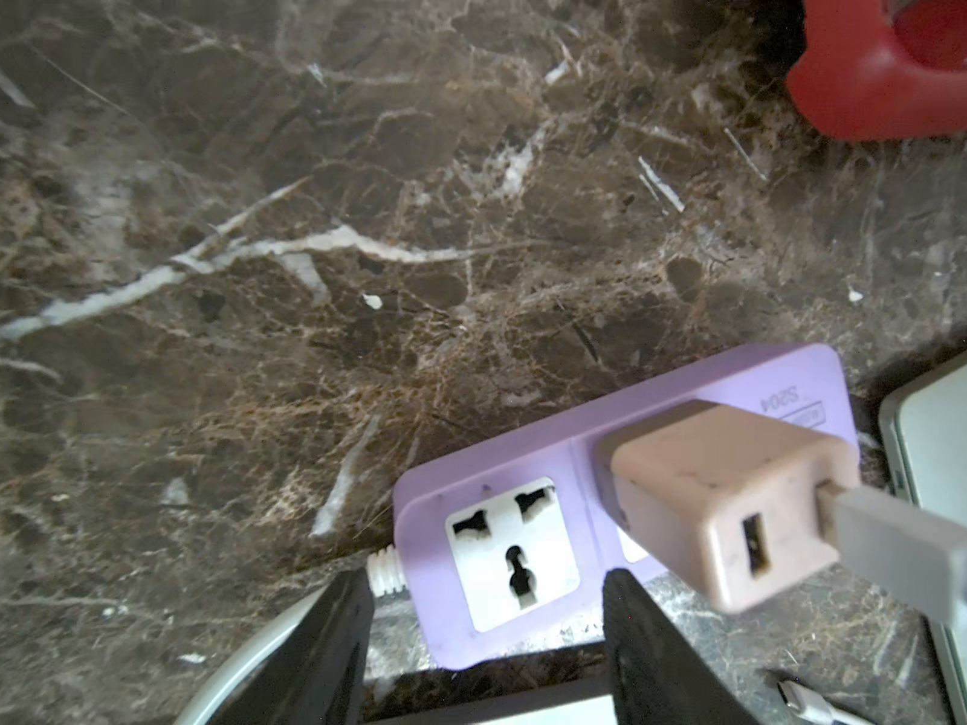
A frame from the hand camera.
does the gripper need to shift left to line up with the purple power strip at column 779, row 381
Nope.
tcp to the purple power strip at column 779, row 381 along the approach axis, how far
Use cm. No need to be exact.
About 6 cm.
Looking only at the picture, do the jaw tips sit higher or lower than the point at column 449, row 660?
Higher.
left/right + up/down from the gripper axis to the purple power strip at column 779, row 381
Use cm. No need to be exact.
Right 10 cm / up 2 cm.
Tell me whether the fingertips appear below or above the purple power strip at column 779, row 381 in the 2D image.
Below.
